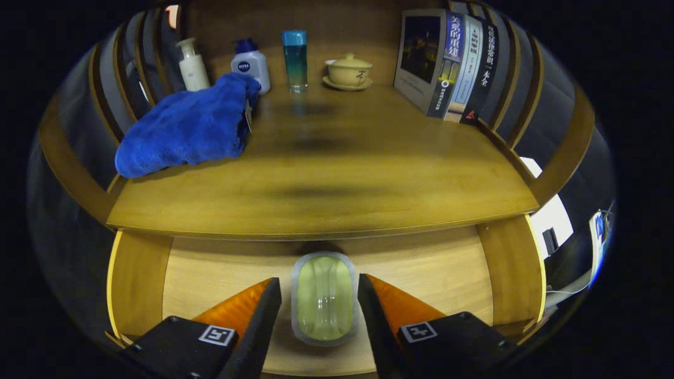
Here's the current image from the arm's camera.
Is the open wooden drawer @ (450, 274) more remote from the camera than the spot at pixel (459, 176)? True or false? true
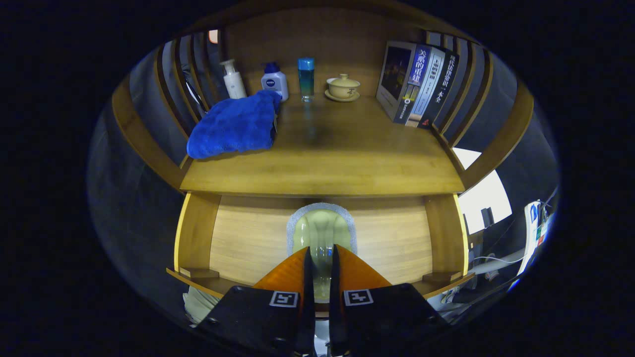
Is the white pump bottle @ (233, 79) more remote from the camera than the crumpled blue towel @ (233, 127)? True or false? true
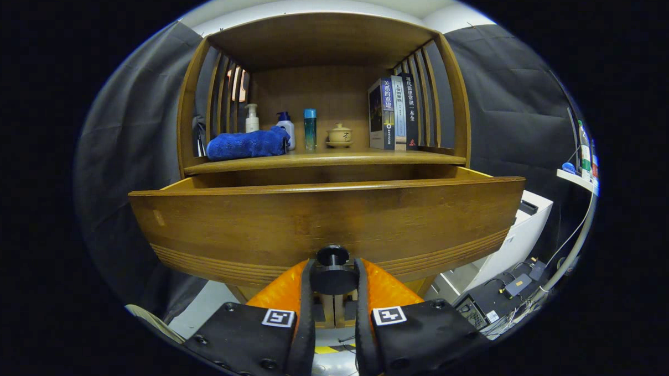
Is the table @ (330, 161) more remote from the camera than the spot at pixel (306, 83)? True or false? false
